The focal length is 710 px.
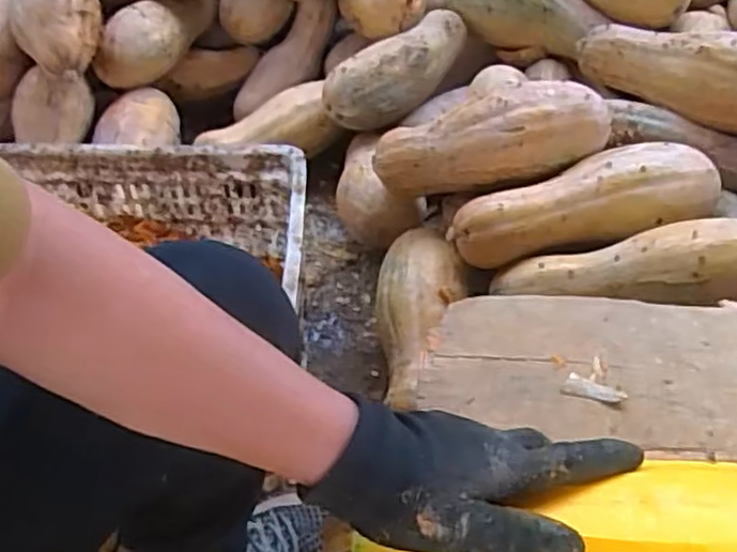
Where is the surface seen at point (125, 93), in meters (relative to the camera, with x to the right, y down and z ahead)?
(-0.381, -0.287, 1.099)

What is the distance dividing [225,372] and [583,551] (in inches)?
7.40

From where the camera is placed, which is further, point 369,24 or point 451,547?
point 369,24

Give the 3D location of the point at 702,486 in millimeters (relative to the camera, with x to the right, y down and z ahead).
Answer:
(170, 106, 372)

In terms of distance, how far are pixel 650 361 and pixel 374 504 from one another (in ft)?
1.027

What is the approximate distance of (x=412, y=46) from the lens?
111.2 centimetres

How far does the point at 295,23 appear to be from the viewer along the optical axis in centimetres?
123.6

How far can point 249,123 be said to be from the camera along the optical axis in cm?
111.2

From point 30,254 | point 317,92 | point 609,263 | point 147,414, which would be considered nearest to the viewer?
point 30,254

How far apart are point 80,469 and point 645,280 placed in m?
0.608

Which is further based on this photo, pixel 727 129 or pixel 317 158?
pixel 317 158

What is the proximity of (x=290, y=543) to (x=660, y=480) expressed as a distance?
38.0 cm

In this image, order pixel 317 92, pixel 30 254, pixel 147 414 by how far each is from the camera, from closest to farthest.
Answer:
pixel 30 254 < pixel 147 414 < pixel 317 92

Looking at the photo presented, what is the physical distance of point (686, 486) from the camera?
1.221 feet

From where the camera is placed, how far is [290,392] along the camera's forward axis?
343 mm

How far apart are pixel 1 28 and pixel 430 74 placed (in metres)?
0.635

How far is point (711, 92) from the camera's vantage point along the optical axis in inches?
37.17

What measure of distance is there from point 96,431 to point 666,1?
1.003 m

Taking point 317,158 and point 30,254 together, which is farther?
point 317,158

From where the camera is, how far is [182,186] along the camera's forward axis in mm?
863

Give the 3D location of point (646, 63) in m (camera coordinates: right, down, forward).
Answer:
(0.392, -0.300, 0.983)

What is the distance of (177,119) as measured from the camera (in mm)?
1113

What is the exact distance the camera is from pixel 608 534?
0.351m
